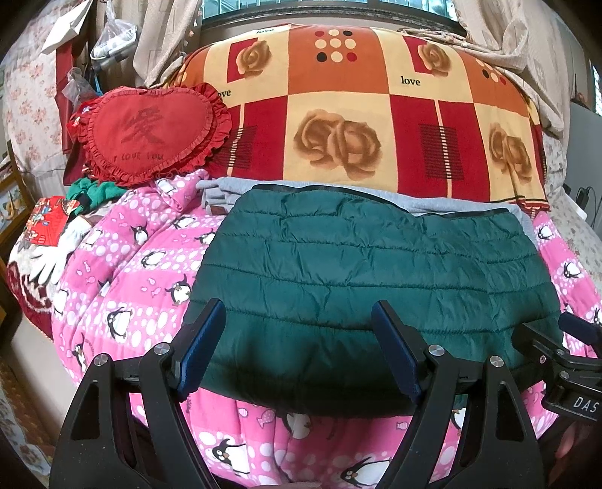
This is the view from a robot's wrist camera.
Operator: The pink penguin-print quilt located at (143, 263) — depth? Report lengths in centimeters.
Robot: Close to 35.5 centimeters.
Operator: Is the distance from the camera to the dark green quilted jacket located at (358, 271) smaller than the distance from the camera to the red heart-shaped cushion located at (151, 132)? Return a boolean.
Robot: True
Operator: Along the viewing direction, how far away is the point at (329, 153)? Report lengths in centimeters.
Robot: Looks like 50.5 centimeters.
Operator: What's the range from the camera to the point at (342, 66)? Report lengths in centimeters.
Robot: The point at (342, 66) sits about 46.0 centimeters away.
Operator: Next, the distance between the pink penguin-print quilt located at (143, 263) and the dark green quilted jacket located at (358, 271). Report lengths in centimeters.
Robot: Somewhere around 37.0 centimeters.
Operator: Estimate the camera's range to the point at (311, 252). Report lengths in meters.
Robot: 0.213 meters.
